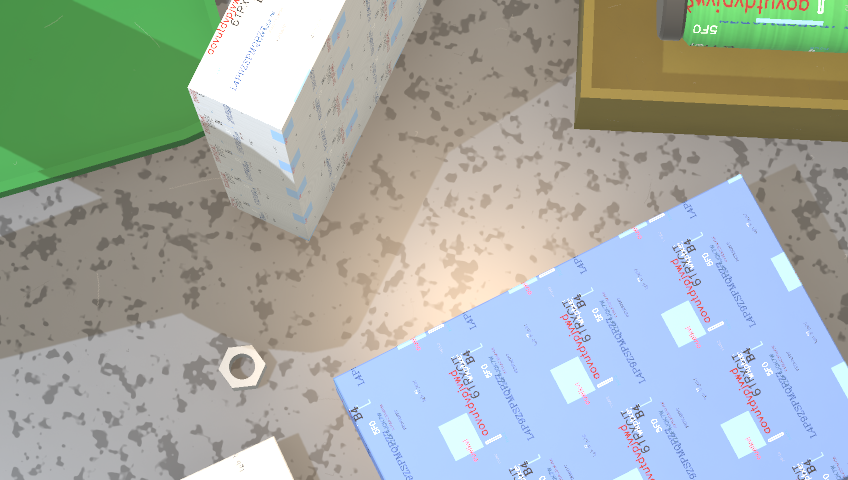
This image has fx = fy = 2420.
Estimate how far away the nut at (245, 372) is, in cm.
151.2
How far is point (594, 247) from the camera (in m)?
1.48
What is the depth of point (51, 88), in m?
1.56
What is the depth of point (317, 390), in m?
1.52
